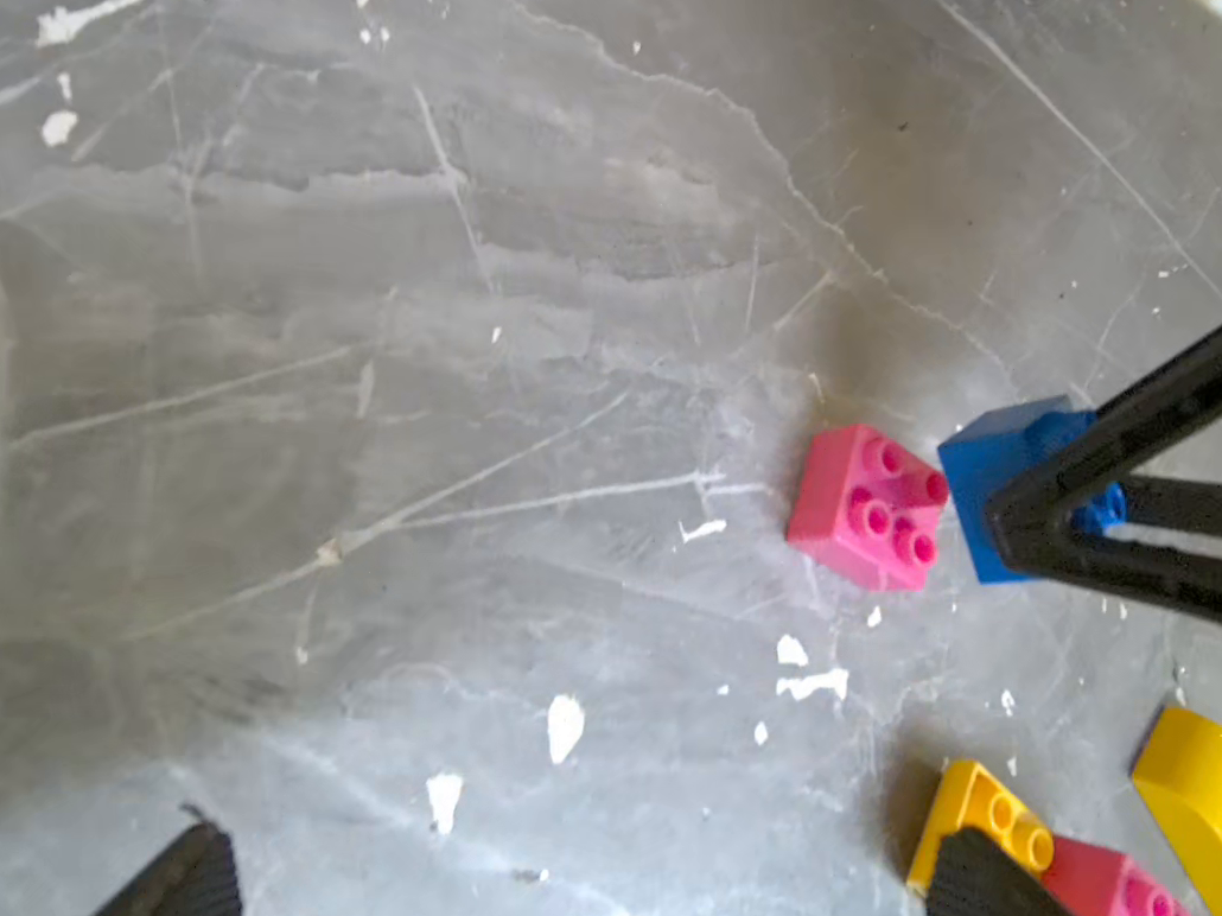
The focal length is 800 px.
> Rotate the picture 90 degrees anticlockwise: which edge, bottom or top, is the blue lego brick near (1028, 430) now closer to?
top
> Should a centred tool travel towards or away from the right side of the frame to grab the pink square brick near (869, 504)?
towards
